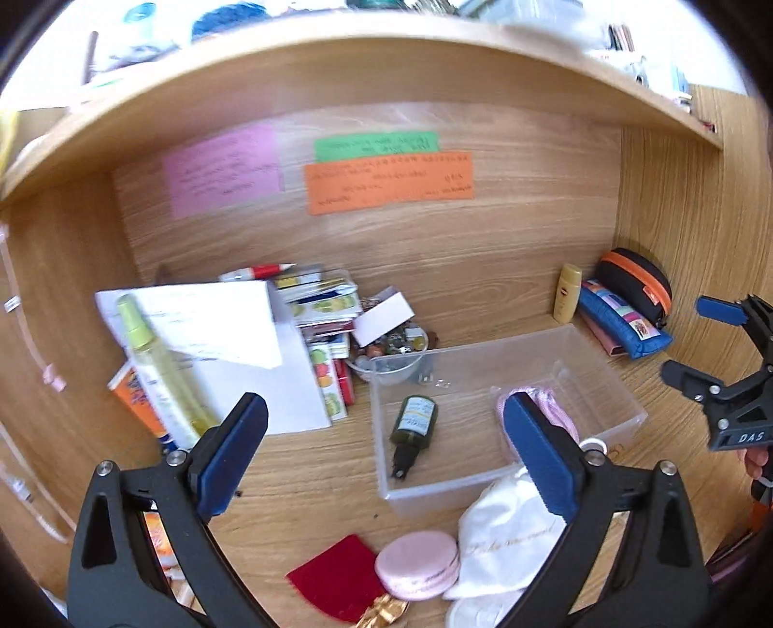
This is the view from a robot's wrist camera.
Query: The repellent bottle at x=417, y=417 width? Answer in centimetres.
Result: 3.8 centimetres
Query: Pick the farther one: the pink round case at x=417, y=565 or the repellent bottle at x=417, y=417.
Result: The repellent bottle
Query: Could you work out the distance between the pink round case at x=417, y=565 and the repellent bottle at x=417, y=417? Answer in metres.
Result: 0.153 metres
